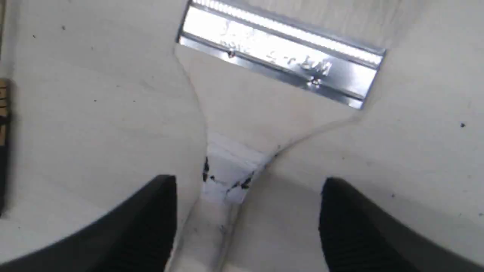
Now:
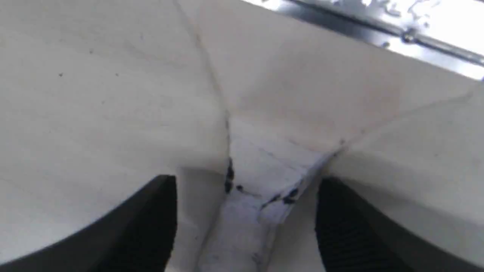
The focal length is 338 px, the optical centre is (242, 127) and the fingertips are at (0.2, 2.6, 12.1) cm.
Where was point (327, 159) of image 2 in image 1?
[270, 158]
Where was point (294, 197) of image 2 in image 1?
[248, 184]
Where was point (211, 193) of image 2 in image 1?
[193, 182]
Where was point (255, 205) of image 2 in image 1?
[222, 190]
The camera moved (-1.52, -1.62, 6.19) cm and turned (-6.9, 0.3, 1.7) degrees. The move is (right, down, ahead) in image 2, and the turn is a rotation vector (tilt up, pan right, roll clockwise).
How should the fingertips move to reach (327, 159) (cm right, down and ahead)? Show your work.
In image 1: (270, 158)
Lens distortion: small
Without the rotation = (270, 158) rotated by (6.9, -0.3, -1.7) degrees = (268, 116)
Disparity in x = 268 - 327 = -59 px
Pixels from centre = 268 - 242 = 26 px
Depth = (focal length × move right - pixels from centre × move ahead) / disparity = (338 × (-1.52) - 26 × 6.19) / (-59) = (-513.76 - 160.94) / (-59) = -674.7 / (-59) = 11.4 cm
Right of the camera = (x - centre x) × depth / focal length = (327 - 242) × 11.4 / 338 = 2.9 cm
Down from the camera = (y - centre y) × depth / focal length = (159 - 127) × 11.4 / 338 = 1.1 cm
From the fingertips = (right, down, depth) - fingertips = (2.9, 1.1, 11.4) - (0.2, 2.6, 12.1) = (2.7, -1.5, -0.7) cm
If I closed now, would that point be between the fingertips? maybe
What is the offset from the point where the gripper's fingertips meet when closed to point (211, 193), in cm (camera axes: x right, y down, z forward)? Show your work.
In image 1: (193, 182)
Lens distortion: small
Without the rotation = (193, 182) rotated by (6.9, -0.3, -1.7) degrees = (193, 142)
Disparity in y = 142 - 193 = -51 px
Pixels from centre = 142 - 127 = 15 px
Depth = (focal length × move down - pixels from centre × move ahead) / disparity = (338 × (-1.62) - 15 × 6.19) / (-51) = (-547.56 - 92.85) / (-51) = -640.41 / (-51) = 12.6 cm
Right of the camera = (x - centre x) × depth / focal length = (211 - 242) × 12.6 / 338 = -1.2 cm
Down from the camera = (y - centre y) × depth / focal length = (193 - 127) × 12.6 / 338 = 2.5 cm
From the fingertips = (right, down, depth) - fingertips = (-1.2, 2.5, 12.6) - (0.2, 2.6, 12.1) = (-1.4, -0.1, 0.5) cm
If I closed now, would that point be between the fingertips? maybe
